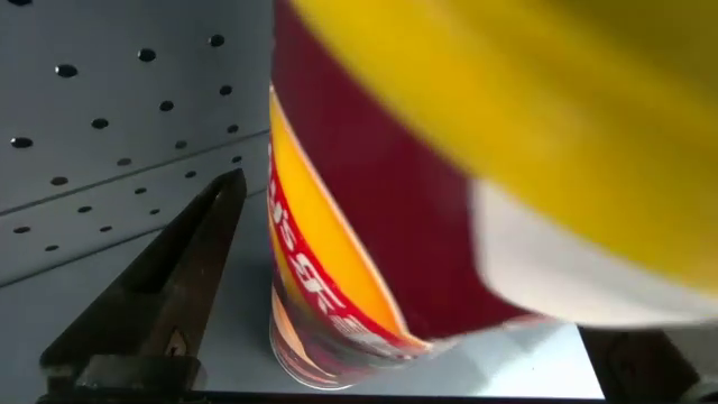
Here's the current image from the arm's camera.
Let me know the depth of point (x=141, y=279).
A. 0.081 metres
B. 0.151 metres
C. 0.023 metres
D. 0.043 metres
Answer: A. 0.081 metres
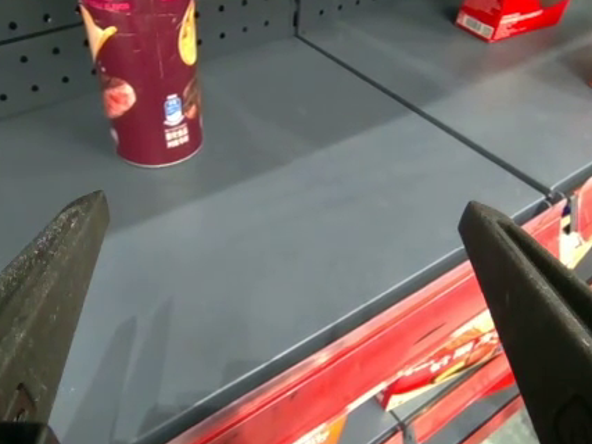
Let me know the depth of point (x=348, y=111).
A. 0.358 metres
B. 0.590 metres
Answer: A. 0.358 metres
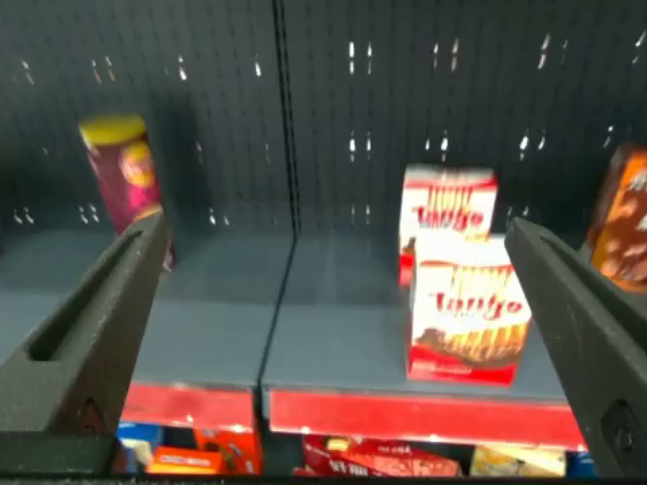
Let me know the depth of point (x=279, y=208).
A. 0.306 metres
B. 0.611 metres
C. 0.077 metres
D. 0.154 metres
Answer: B. 0.611 metres
